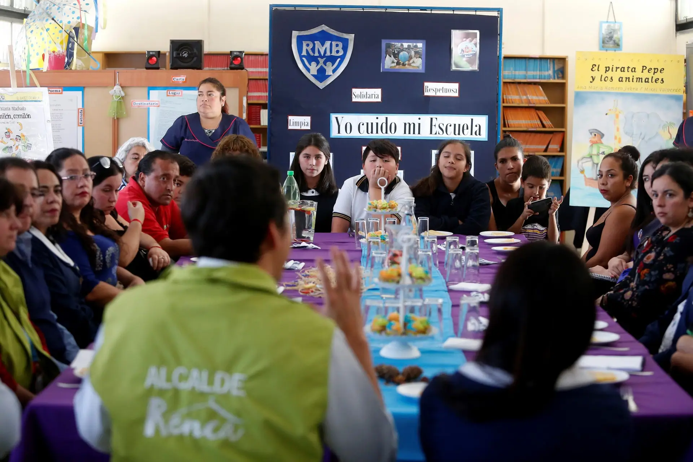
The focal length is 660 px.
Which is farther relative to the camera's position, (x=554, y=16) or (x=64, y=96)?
(x=554, y=16)

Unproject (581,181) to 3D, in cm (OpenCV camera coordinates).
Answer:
(211, -44, 591)

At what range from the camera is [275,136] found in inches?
236

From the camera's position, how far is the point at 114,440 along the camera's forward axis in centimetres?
108

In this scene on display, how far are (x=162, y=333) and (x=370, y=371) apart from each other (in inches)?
15.3

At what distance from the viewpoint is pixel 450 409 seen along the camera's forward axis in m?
1.09

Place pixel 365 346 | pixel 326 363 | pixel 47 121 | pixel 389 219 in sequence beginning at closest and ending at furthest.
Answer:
1. pixel 326 363
2. pixel 365 346
3. pixel 389 219
4. pixel 47 121

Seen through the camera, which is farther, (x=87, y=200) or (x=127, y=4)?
(x=127, y=4)

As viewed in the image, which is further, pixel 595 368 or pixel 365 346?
pixel 595 368

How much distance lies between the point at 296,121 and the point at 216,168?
16.2 ft

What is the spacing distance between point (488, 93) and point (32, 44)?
4612 mm

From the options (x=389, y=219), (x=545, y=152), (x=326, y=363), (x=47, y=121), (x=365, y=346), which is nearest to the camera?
(x=326, y=363)

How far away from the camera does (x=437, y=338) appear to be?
1.76 m

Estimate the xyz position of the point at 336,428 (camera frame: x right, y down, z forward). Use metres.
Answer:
(-0.02, 0.32, 1.05)

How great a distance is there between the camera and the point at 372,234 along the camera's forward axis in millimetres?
3107

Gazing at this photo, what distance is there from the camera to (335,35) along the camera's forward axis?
5.93 metres

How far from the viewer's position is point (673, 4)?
799 cm

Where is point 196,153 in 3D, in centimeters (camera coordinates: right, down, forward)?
(-124, -64, 543)

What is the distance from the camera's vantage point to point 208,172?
1115mm

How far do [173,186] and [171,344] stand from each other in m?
2.61

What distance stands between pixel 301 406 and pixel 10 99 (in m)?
4.65

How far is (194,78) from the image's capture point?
641cm

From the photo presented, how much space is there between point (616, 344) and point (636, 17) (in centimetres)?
739
